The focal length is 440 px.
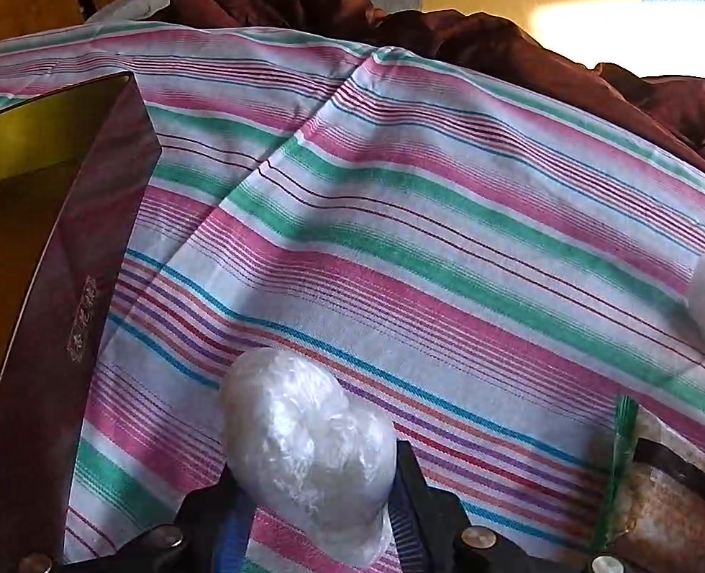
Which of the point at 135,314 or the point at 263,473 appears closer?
the point at 263,473

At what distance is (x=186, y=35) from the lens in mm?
333

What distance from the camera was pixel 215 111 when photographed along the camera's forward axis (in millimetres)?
253

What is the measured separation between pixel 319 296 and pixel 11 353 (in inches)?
4.49

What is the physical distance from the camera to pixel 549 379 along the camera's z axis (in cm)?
15.7

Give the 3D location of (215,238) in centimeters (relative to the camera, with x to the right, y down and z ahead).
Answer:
(-6.1, -2.2, 19.1)

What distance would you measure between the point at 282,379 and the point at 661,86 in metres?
0.499

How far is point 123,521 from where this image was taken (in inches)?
4.85

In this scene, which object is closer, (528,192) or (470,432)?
(470,432)

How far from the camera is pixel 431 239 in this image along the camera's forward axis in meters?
0.193

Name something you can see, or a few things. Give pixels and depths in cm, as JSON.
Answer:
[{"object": "striped bedspread", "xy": [475, 236], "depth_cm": 19.7}]

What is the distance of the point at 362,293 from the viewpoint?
0.175 m

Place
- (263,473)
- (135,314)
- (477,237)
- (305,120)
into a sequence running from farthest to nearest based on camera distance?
(305,120)
(477,237)
(135,314)
(263,473)

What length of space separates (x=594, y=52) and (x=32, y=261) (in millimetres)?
846

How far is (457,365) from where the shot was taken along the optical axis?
159mm

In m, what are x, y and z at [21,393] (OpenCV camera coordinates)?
(-0.099, 0.030, 0.103)

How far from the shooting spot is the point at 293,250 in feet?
0.649

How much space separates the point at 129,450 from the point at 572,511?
6.43 inches
